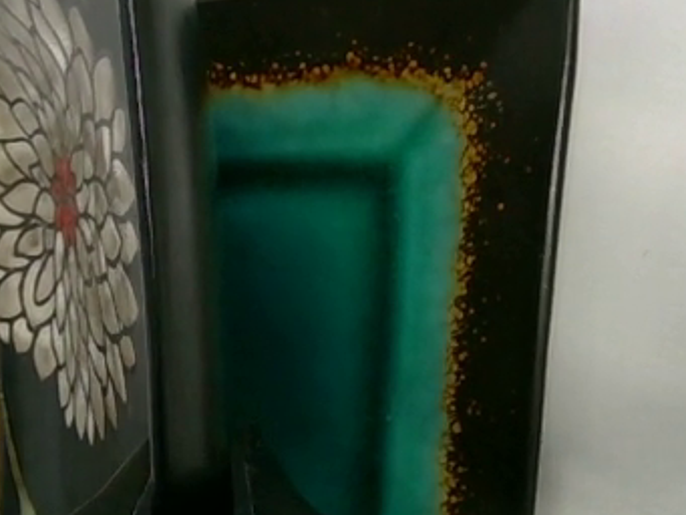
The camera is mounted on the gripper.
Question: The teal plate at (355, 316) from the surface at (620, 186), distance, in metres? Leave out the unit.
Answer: 0.066

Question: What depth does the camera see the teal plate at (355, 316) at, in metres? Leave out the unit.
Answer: 0.196

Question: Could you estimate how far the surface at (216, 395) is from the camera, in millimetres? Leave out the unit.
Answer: 109

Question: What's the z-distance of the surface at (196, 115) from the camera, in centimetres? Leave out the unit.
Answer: 11.1

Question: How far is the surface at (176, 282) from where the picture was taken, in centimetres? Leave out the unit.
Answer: 10.3

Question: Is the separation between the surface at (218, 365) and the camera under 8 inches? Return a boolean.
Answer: true

